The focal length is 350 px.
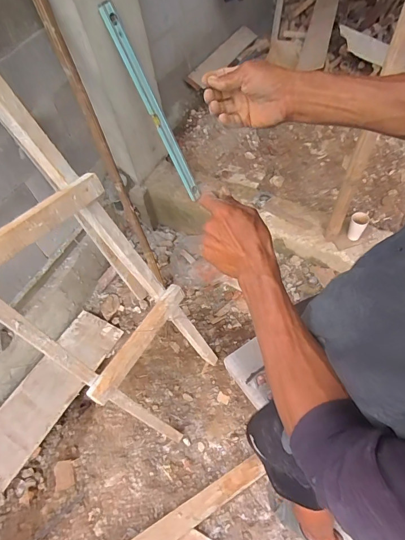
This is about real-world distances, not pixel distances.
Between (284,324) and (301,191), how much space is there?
5.616 feet

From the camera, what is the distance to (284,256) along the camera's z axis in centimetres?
184.5

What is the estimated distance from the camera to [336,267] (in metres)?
1.732

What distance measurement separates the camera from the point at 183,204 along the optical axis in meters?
2.130

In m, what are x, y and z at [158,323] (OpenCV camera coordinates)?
(-0.143, 0.175, 1.128)

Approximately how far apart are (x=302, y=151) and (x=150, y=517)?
78.87 inches

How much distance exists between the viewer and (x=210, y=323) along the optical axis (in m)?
1.716

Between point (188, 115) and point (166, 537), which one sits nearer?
point (166, 537)

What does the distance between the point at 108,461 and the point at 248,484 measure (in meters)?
0.545

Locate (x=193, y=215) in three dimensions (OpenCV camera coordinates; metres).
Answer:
(-0.053, -0.331, 2.170)

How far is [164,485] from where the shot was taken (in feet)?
4.105

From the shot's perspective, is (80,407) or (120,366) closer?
(120,366)

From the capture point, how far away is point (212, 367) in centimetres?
154.6

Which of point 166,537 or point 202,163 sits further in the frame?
point 202,163

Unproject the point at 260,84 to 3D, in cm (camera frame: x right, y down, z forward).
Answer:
(7.6, -24.3, 47.1)

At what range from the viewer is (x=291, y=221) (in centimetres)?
180.7

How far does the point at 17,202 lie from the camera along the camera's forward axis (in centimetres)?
159.0

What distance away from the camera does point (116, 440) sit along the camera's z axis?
4.561 feet

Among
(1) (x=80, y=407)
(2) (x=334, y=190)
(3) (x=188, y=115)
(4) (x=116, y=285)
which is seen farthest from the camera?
(3) (x=188, y=115)

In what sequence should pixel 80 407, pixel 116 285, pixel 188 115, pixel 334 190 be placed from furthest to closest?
pixel 188 115, pixel 116 285, pixel 334 190, pixel 80 407

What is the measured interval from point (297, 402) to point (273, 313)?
3.95 inches

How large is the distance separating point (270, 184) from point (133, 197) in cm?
79.7

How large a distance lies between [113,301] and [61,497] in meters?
0.970
